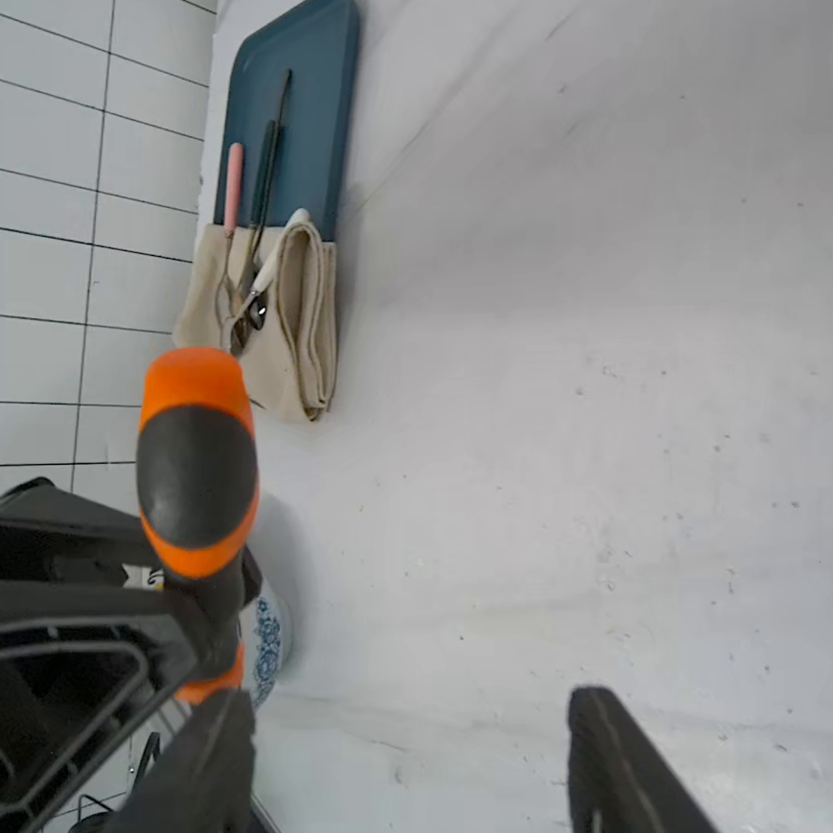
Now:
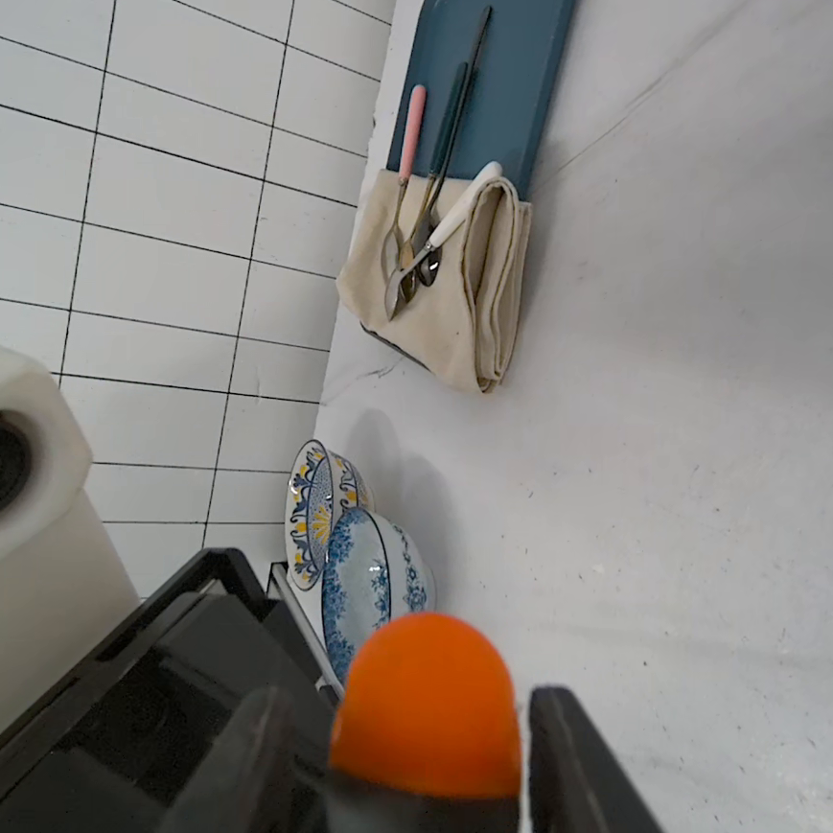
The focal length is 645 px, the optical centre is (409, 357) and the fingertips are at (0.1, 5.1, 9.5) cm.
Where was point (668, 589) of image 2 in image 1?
[471, 566]
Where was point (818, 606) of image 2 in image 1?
[573, 552]
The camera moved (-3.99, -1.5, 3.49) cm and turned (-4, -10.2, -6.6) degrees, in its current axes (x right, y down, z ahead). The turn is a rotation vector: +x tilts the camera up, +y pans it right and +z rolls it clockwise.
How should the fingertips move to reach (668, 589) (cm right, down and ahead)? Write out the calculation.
In image 1: (471, 566)
Lens distortion: small
With the camera's turn undone = (471, 566) rotated by (4, 10.2, 6.6) degrees = (565, 535)
Disparity in x = 565 - 668 = -103 px
Pixels from centre = 565 - 409 = 156 px
Depth = (focal length * move right - pixels from centre * move ahead) / disparity = (645 * (-3.99) - 156 * 3.49) / (-103) = (-2573.55 - 544.44) / (-103) = -3117.99 / (-103) = 30.3 cm
Right of the camera: about 12.2 cm
Down from the camera: about 10.2 cm
Offset = (right, down, depth) - fingertips = (12.2, 10.2, 30.3) - (0.1, 5.1, 9.5) = (12.1, 5.1, 20.8) cm
Between the fingers? no
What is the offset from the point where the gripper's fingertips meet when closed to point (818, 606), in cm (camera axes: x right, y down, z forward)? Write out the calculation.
In image 1: (573, 552)
Lens distortion: small
With the camera's turn undone = (573, 552) rotated by (4, 10.2, 6.6) degrees = (675, 539)
Disparity in x = 675 - 818 = -143 px
Pixels from centre = 675 - 409 = 266 px
Depth = (focal length * move right - pixels from centre * move ahead) / disparity = (645 * (-3.99) - 266 * 3.49) / (-143) = (-2573.55 - 928.34) / (-143) = -3501.89 / (-143) = 24.5 cm
Right of the camera: about 15.6 cm
Down from the camera: about 8.9 cm
Offset = (right, down, depth) - fingertips = (15.6, 8.9, 24.5) - (0.1, 5.1, 9.5) = (15.5, 3.8, 15.0) cm
Between the fingers? no
